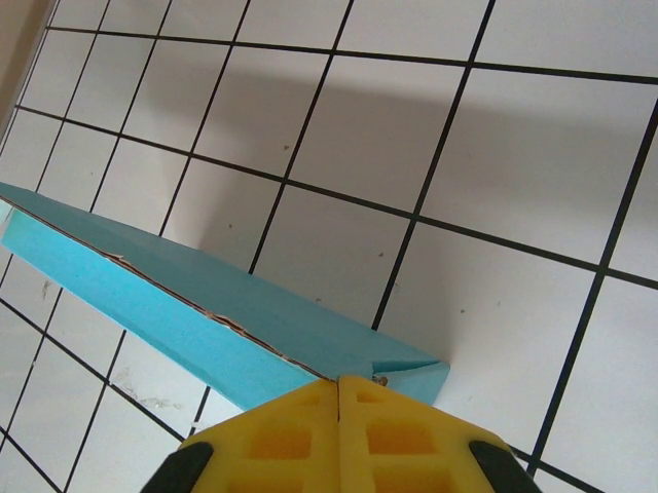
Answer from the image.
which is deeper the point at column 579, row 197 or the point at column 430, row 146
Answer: The point at column 430, row 146
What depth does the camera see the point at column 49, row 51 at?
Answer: ~46.6 cm
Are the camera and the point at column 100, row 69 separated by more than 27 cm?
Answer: Yes
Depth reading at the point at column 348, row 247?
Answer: ~26.1 cm
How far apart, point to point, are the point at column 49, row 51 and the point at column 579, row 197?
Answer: ~55.9 cm
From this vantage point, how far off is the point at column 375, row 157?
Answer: ~26.4 cm
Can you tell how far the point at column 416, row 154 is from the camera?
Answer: ~25.2 cm
